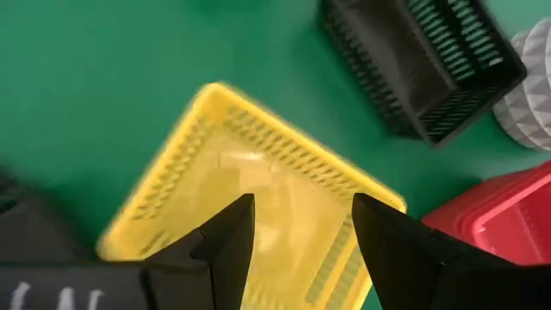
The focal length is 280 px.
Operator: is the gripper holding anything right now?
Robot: No, the jaws are open with nothing gripped between them.
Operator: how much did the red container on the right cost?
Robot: Can't tell, nothing in the photo shows its price.
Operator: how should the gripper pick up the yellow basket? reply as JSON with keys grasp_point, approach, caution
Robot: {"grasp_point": "one side wall at the rim", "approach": "come down from above with one finger on each side of the wall", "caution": "grip gently so the thin wall doesn't bend, and lift slowly since it may tilt"}
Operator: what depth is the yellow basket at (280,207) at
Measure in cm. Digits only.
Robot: 21.7
